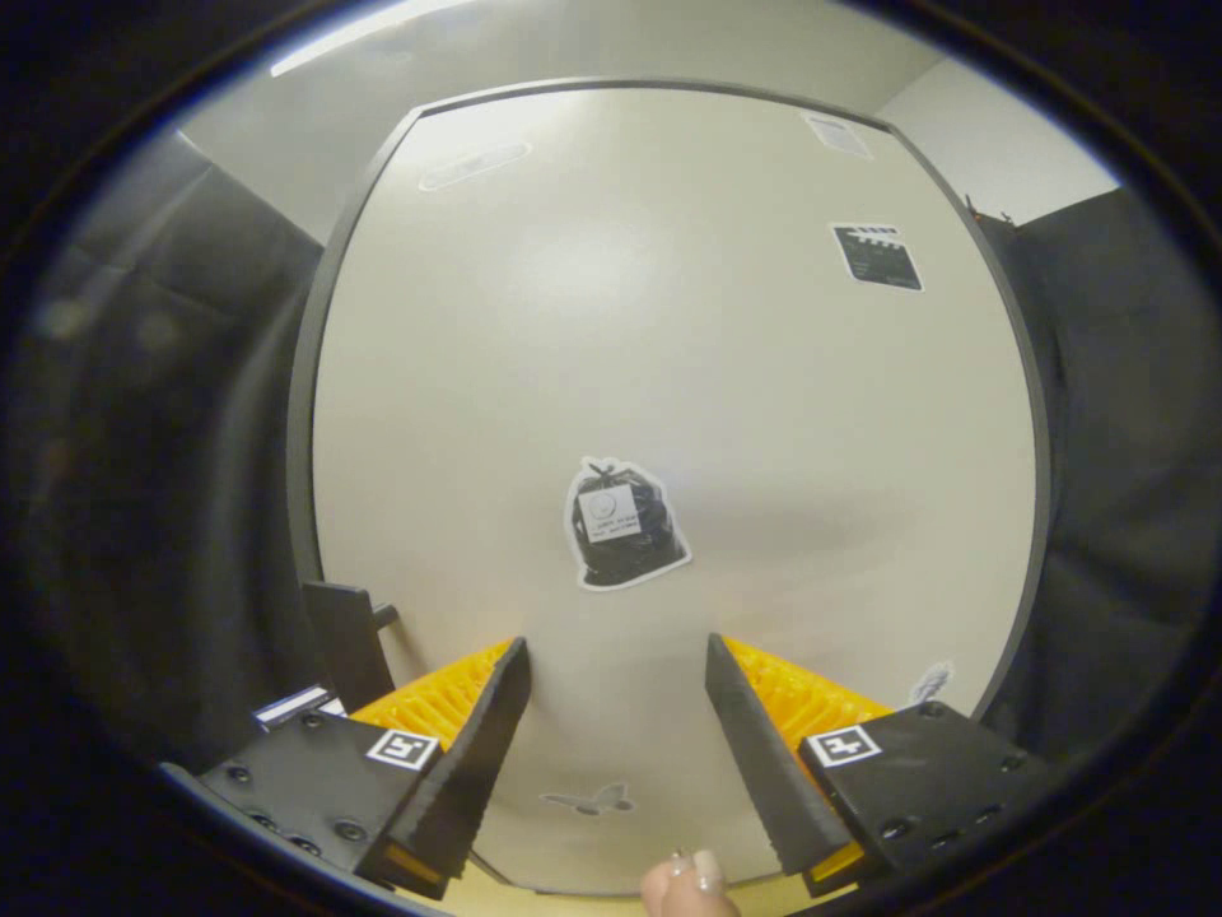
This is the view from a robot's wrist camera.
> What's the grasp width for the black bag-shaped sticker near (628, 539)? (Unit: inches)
1.4 in
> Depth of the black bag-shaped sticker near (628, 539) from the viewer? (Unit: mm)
142 mm
